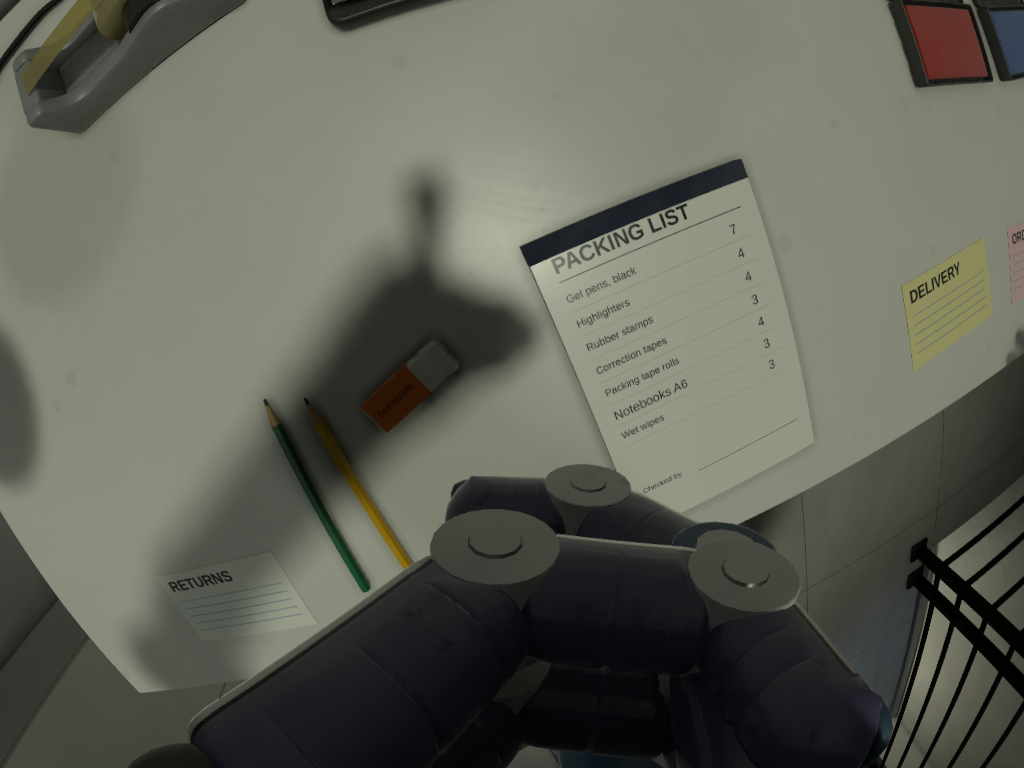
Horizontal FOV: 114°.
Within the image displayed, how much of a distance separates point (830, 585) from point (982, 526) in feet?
6.082

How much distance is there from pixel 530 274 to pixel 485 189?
2.20 inches

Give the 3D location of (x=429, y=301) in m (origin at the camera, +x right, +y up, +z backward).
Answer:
(-0.048, 0.048, -0.295)

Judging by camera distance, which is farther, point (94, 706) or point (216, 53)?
point (94, 706)

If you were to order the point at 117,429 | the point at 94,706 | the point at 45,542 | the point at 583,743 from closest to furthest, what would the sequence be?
1. the point at 583,743
2. the point at 117,429
3. the point at 45,542
4. the point at 94,706

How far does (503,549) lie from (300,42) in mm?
309

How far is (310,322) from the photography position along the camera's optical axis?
11.53 inches

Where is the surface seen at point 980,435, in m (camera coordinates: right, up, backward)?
(1.643, -0.181, -1.279)

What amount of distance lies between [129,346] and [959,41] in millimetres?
679

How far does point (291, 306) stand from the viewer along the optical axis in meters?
0.289

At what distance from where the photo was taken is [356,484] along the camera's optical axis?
320mm

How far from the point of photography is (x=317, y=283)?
28.6 centimetres

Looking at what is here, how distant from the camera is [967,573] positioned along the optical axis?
2.238 m

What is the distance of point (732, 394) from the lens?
32.0 centimetres

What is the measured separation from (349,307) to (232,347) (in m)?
0.083

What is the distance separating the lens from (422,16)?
0.243 meters

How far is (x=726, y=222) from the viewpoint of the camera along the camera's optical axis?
0.285 meters

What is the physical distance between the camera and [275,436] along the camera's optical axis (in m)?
0.313

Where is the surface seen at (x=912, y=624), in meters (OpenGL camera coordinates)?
(1.689, -1.014, -1.550)

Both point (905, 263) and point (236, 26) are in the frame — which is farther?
point (905, 263)

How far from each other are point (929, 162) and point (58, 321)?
0.672 m

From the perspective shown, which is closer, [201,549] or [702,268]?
[702,268]

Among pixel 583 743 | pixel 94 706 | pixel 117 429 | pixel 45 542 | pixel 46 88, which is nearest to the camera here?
pixel 583 743
